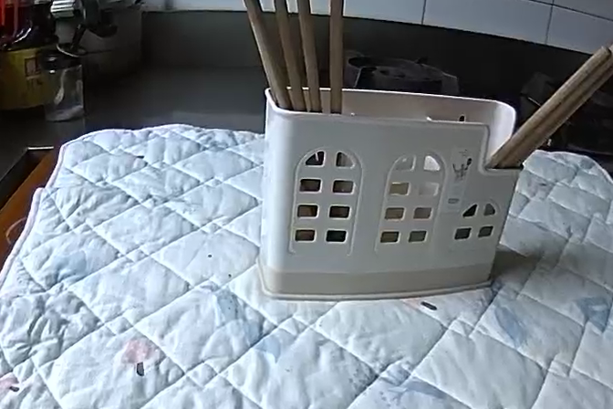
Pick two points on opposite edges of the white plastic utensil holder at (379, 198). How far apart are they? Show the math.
Actual size: about 15.5 cm
Edge pixels: (386, 296), (394, 93)
Size in the image = sqrt((394 - 386)^2 + (296 - 93)^2) = 203 px
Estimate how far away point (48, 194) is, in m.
0.509
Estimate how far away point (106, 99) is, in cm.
89.3
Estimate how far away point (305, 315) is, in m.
0.401
